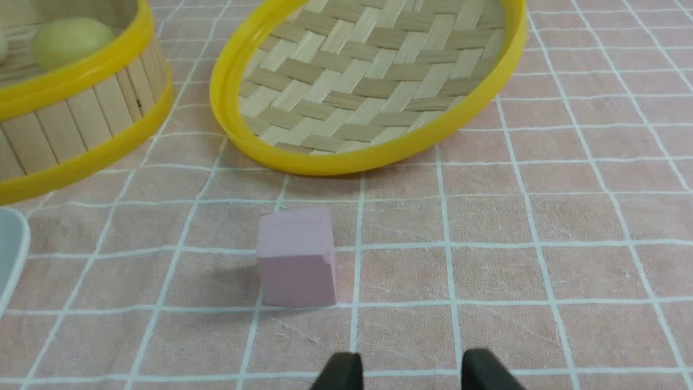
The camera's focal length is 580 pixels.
**Give the depth of the object at <71, 39> relative to the camera.**
About 15.4 inches

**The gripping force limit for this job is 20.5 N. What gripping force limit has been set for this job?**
20.5 N

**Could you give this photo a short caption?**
Small block beside yellow-rimmed woven basketware

**width of the pink cube at <298, 258>?**
About 1.4 inches

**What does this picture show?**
A small pinkish-purple block sits on a pinkish-beige surface with a pale grid pattern, near a yellow-rimmed bamboo basket and a matching woven piece, with two dark gripper tips at the bottom edge.

**Checking: how far is the pink cube at <298, 258> from my camera right now?**
About 10.4 inches

